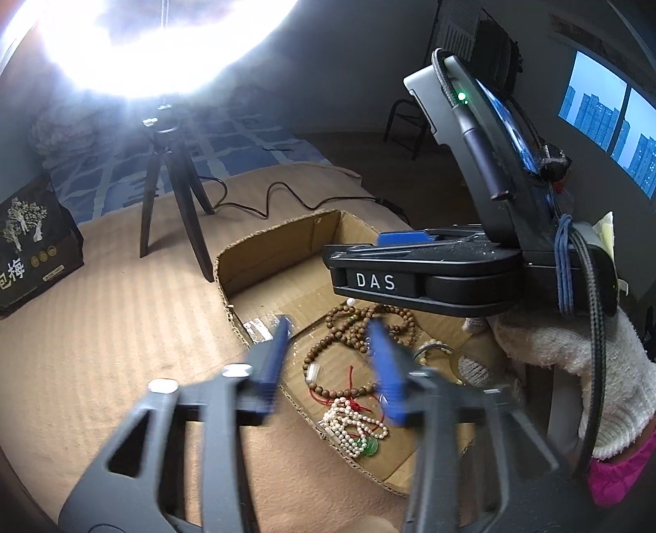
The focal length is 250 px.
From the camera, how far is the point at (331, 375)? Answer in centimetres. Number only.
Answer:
20.8
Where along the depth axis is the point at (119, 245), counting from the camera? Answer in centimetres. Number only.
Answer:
27.1
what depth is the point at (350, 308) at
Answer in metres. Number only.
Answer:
0.253
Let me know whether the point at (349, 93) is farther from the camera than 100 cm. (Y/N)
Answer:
Y.
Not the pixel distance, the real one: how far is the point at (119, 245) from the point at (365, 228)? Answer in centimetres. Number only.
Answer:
34.4
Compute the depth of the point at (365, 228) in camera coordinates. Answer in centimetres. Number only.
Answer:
27.6
